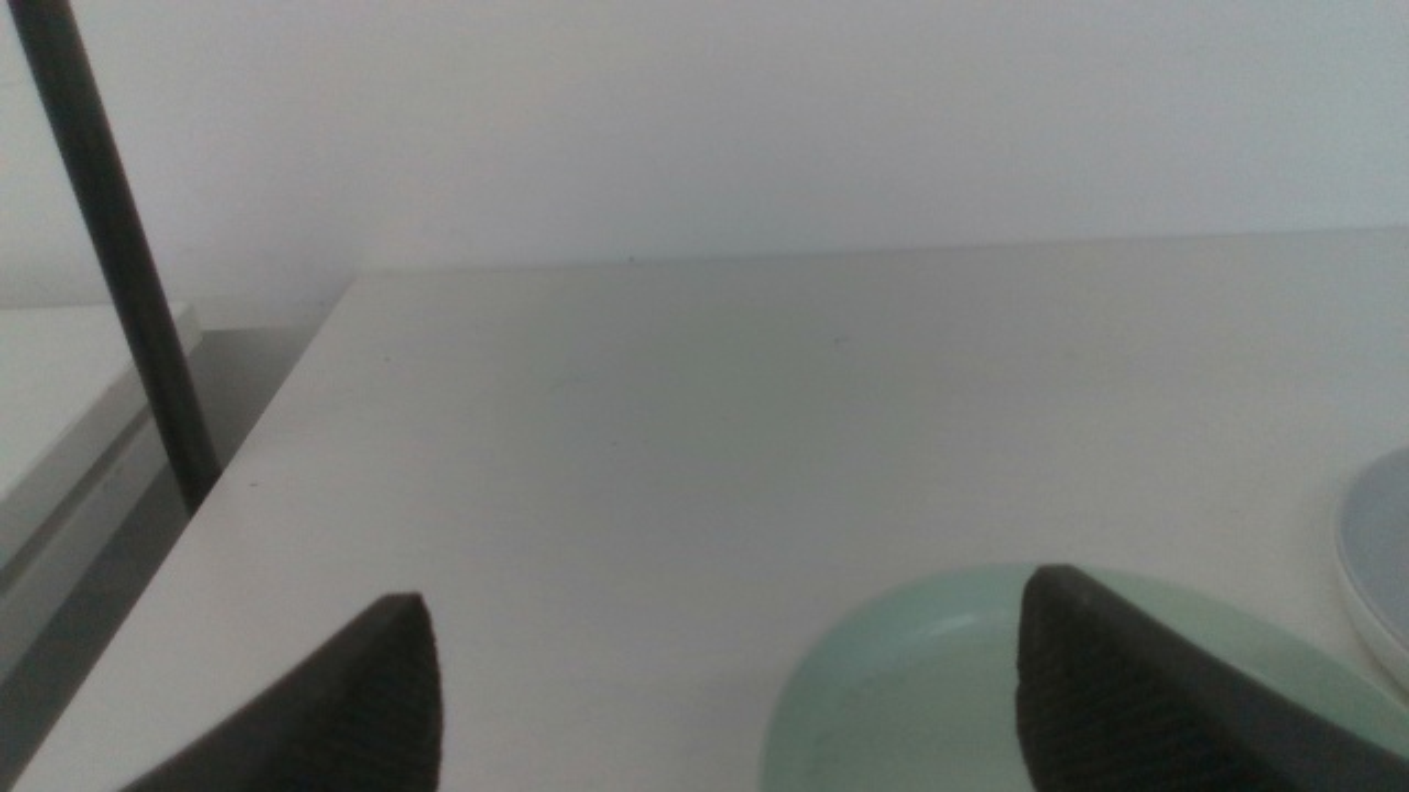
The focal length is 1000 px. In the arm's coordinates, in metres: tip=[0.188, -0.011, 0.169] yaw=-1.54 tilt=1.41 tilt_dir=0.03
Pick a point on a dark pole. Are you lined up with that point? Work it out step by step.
Dark pole: at (122, 265)
Spot straight below the gripper: below the image
Error right in the image ≈ -0.221 m
Error up in the image ≈ 0.264 m
Image right, in the arm's axes = (cos(yaw), sin(yaw)) = (cos(-1.54), sin(-1.54)) = (0.031, -1.000)
Image up, in the arm's axes = (-sin(yaw), cos(yaw)) = (1.000, 0.031)
Move = error right × image right + error up × image up = -0.221 × (0.031, -1.000) + 0.264 × (1.000, 0.031) = (0.257, 0.229) m
Goal = tip + move = (0.188, -0.011) + (0.257, 0.229) = (0.445, 0.218) m
Distance to move = √(0.257² + 0.229²) = 0.344 m
Lined up (within 0.02 m)? 0.344 ≥ 0.02, so no
